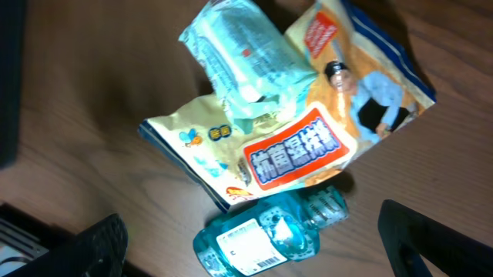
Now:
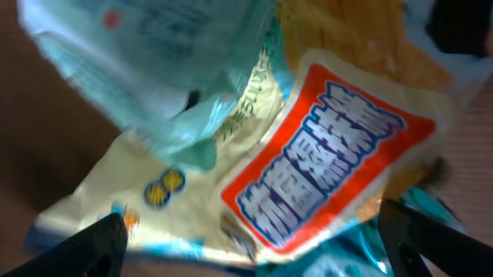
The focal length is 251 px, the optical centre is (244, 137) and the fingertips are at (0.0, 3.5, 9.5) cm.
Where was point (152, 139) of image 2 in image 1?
[230, 107]
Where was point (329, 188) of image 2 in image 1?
[297, 166]
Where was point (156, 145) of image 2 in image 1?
[230, 110]
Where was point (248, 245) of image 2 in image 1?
[247, 178]
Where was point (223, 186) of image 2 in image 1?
[246, 145]
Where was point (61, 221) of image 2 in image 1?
[160, 126]
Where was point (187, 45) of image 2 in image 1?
[273, 79]
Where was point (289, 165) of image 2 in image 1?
[283, 148]
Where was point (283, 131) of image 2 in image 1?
[287, 131]
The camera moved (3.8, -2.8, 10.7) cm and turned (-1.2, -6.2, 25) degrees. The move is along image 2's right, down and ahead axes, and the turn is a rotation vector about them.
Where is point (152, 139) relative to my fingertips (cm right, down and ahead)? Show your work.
In image 1: (230, 107)
Lens distortion: small
Without the rotation = (230, 107) rotated by (1.2, 6.2, -25) degrees = (244, 105)
Shift in x = 244 - 152 = 92 px
Pixels from centre = 244 - 244 = 0 px
Depth = (focal length * move right - pixels from centre * move ahead) / shift = (251 * 3.8 - 0 * 10.7) / 92 = (953.8 - 0) / 92 = 953.8 / 92 = 10.4 cm
Right of the camera = (x - centre x) * depth / focal length = (152 - 244) * 10.4 / 251 = -3.8 cm
Down from the camera = (y - centre y) * depth / focal length = (139 - 137) * 10.4 / 251 = 0.1 cm
From the fingertips = (right, down, depth) - fingertips = (-3.8, 0.1, 10.4) - (0.0, 3.5, 9.5) = (-3.8, -3.4, 0.9) cm
Would closing now pinch that exact spot? no
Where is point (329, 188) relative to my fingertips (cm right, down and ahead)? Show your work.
In image 1: (297, 166)
Lens distortion: small
Without the rotation = (297, 166) rotated by (1.2, 6.2, -25) degrees = (332, 130)
Shift in y = 130 - 188 = -58 px
Pixels from centre = 130 - 137 = -7 px
Depth = (focal length * move down - pixels from centre * move ahead) / shift = (251 * (-2.8) - (-7) * 10.7) / (-58) = (-702.8 - (-74.9)) / (-58) = -627.9 / (-58) = 10.8 cm
Right of the camera = (x - centre x) * depth / focal length = (329 - 244) * 10.8 / 251 = 3.7 cm
Down from the camera = (y - centre y) * depth / focal length = (188 - 137) * 10.8 / 251 = 2.2 cm
From the fingertips = (right, down, depth) - fingertips = (3.7, 2.2, 10.8) - (0.0, 3.5, 9.5) = (3.7, -1.3, 1.3) cm
Would closing now pinch that exact spot? no
